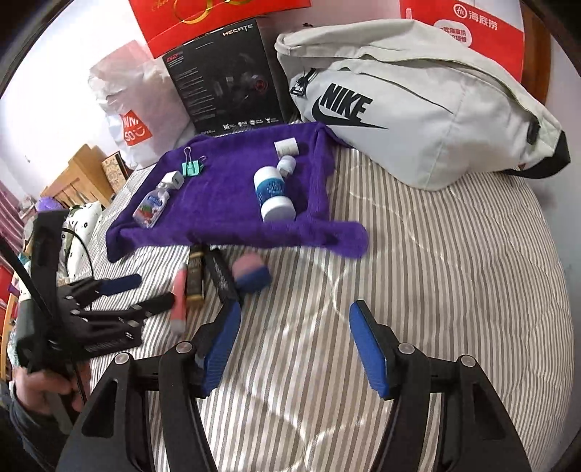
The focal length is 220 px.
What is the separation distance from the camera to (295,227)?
0.207m

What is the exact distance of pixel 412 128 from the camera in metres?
0.189

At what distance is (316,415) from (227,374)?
0.089m

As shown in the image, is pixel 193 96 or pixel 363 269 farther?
pixel 193 96

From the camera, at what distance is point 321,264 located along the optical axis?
223 mm

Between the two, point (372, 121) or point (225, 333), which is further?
point (372, 121)

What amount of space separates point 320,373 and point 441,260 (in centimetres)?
16.3

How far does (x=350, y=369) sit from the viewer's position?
0.163 m

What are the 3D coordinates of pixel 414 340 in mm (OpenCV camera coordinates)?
(104, 82, 164)

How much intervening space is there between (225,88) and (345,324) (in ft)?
1.446

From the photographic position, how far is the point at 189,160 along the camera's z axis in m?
0.374

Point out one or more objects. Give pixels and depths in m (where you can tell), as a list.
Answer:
- purple towel (225, 203): 0.296 m
- small white cap (287, 165): 0.284 m
- clear candy bottle (151, 211)
- blue-and-white bottle (274, 194): 0.233 m
- white Miniso bag (134, 109): 0.292 m
- pink-and-blue eraser (251, 272): 0.212 m

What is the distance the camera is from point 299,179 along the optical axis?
0.956 feet

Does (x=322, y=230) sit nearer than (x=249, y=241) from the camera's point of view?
Yes

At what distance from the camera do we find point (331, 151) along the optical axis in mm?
304

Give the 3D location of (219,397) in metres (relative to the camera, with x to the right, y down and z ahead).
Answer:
(-0.071, 0.140, 0.165)

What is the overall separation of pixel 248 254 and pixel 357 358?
0.518 ft

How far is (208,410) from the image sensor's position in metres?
0.158
